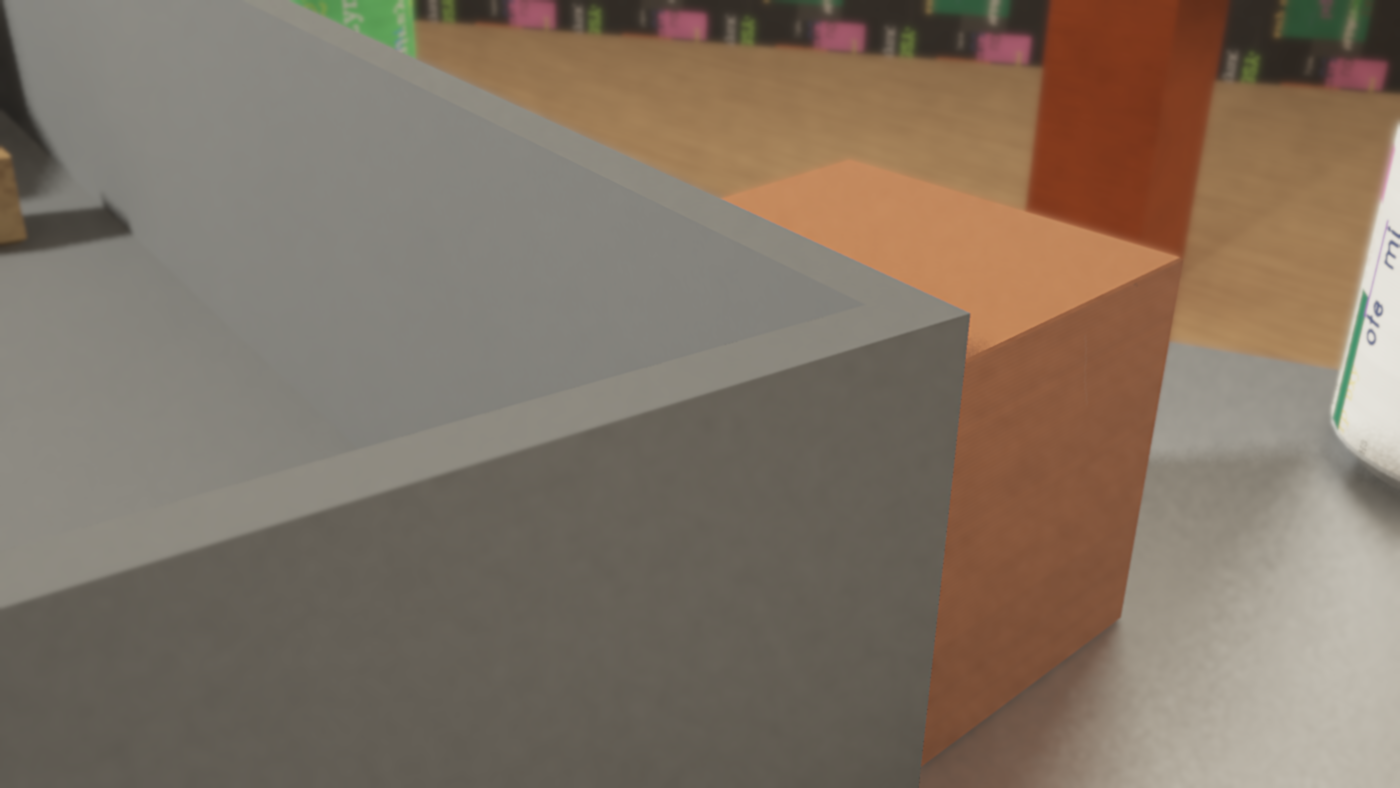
Estimate depth: the spot at (725, 642). ~0.130 meters
Has the spot at (767, 623) got more than 0.3 meters of space between it and the camera? (yes/no) no
From the camera's point of view, how much farther is the spot at (1177, 131) than the spot at (37, 40)? ~1.496 meters
camera to the spot at (1280, 35) distance pls ~2.960 meters
Answer this for the image: the spot at (211, 581) closer to the camera than the spot at (1211, 186)? (yes/no) yes
